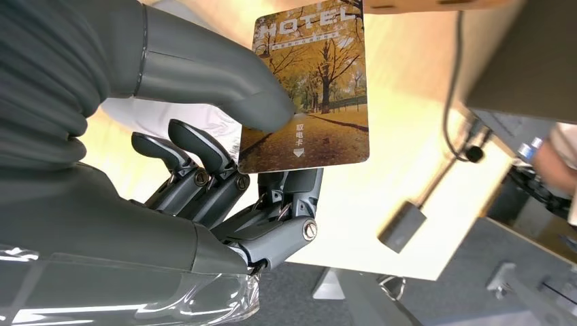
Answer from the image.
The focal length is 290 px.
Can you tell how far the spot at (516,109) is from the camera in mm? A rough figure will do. 347 mm
